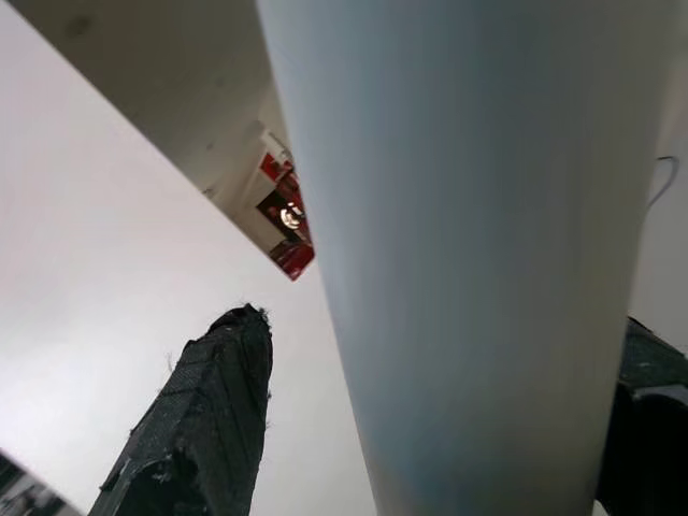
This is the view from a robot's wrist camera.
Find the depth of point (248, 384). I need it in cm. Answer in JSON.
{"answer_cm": 8.4}
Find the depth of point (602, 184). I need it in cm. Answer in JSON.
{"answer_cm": 4.8}
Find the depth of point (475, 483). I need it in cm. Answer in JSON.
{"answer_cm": 6.1}
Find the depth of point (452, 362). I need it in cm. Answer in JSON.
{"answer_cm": 5.5}
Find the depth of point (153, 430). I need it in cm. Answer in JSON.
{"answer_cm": 6.5}
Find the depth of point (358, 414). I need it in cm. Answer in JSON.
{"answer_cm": 6.9}
